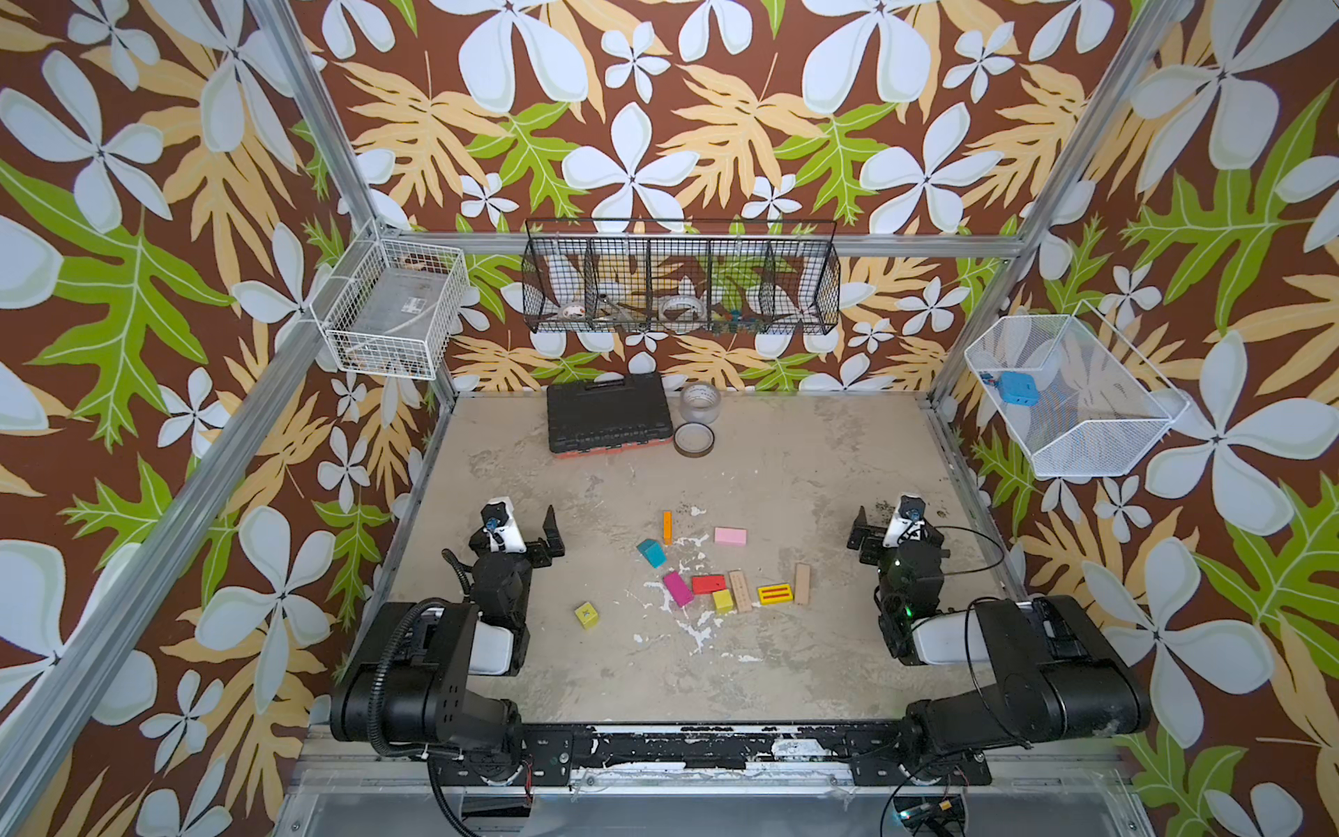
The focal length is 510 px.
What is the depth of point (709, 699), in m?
0.814
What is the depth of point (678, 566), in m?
0.951
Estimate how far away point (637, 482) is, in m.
1.076
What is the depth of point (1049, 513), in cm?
89.8
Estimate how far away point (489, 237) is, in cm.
94.7
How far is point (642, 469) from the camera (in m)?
1.093
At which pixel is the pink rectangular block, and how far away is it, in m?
(724, 536), 0.977 m
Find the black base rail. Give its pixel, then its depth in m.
(575, 752), 0.760 m
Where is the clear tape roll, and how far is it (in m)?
(700, 400), 1.214 m
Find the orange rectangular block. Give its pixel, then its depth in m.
(667, 518), 0.991 m
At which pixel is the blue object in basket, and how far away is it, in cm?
(1019, 388), 87.1 cm
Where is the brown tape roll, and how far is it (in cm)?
(695, 439), 114.5 cm
